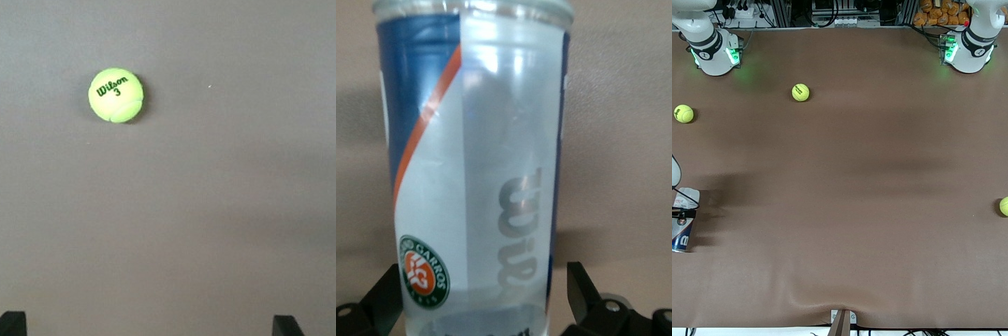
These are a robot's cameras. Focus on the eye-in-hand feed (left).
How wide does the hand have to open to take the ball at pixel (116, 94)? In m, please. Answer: 0.069 m
